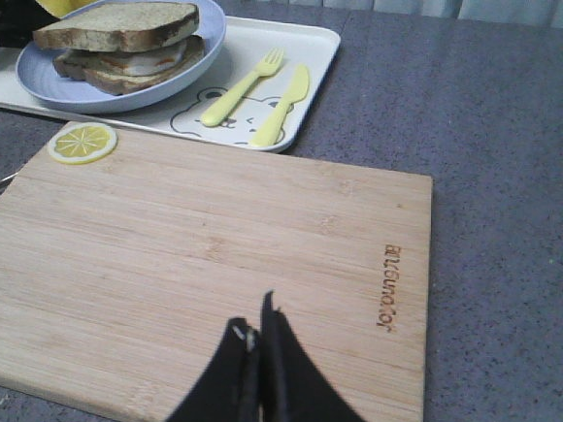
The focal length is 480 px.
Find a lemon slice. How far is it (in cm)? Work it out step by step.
Location: (82, 143)
Edge pixels: (48, 152), (116, 135)
Span in pixels = sqrt((116 - 48)^2 + (152 - 135)^2) = 70 px
Physical span: about 5.9 cm
Distance = focal length * physical span / span in pixels = 480 * 5.9 / 70 = 40.5 cm
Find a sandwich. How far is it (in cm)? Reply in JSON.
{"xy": [128, 48], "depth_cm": 44.6}
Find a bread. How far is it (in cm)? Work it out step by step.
Location: (141, 26)
Edge pixels: (43, 27), (197, 27)
Span in pixels = 197 - 43 = 154 px
Physical span: about 15.5 cm
Distance = focal length * physical span / span in pixels = 480 * 15.5 / 154 = 48.3 cm
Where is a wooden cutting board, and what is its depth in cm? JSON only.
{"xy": [93, 288], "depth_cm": 31.1}
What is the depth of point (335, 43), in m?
0.578
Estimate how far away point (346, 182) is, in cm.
38.0
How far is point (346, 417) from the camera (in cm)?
7.2
